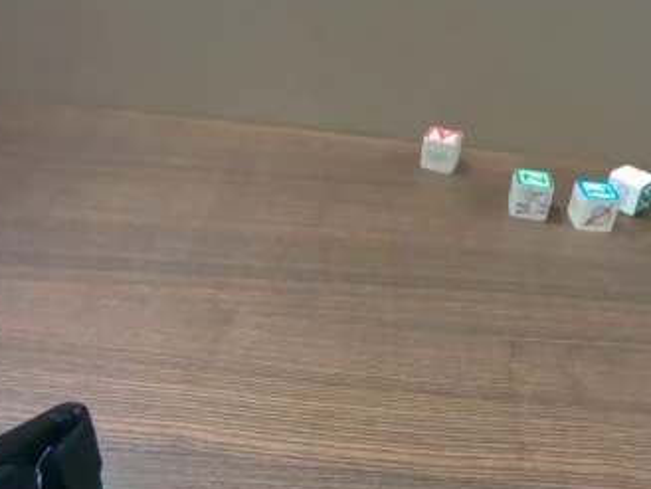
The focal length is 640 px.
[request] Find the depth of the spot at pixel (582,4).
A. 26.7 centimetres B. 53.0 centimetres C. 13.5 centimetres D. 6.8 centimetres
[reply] B
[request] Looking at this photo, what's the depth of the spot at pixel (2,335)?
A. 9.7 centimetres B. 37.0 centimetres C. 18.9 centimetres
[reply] B
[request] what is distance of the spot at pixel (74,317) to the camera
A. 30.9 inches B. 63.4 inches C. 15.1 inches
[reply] C
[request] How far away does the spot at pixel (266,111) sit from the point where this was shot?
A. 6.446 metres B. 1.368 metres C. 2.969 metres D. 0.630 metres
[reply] D
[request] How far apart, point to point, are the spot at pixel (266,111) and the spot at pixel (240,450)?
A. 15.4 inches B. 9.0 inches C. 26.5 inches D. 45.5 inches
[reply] A
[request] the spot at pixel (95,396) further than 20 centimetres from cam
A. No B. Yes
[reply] B
